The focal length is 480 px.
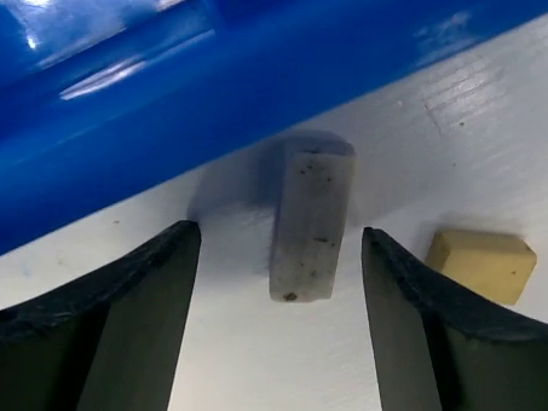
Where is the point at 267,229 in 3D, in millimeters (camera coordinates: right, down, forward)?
(-2, 7, 154)

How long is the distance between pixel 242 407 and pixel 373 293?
0.101 meters

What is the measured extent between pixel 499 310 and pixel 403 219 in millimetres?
75

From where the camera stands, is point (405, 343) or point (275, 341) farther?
point (275, 341)

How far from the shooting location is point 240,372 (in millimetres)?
187

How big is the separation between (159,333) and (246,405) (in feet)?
0.320

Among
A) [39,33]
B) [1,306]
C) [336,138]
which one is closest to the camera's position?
[39,33]

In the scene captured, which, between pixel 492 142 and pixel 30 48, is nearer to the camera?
pixel 30 48

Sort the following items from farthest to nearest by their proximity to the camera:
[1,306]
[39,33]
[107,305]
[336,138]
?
[1,306] > [336,138] > [39,33] > [107,305]

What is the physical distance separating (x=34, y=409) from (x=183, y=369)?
12.4 cm

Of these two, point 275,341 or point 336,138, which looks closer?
point 336,138

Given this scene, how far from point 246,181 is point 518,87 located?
85 mm

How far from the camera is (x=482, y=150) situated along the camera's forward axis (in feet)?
0.472

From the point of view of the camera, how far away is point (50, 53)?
0.392ft

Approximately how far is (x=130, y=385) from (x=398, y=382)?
53mm

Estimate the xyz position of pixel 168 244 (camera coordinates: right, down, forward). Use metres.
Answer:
(-0.027, 0.010, 0.125)

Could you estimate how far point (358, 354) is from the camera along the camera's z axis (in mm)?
186

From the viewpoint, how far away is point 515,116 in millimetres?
139

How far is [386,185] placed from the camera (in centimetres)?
14.8

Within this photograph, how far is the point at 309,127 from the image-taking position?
0.137m

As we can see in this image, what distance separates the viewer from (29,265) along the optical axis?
0.156 m

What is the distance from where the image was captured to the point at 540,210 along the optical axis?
157mm

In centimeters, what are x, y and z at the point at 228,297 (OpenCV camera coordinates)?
(-1.6, 3.2, 16.8)
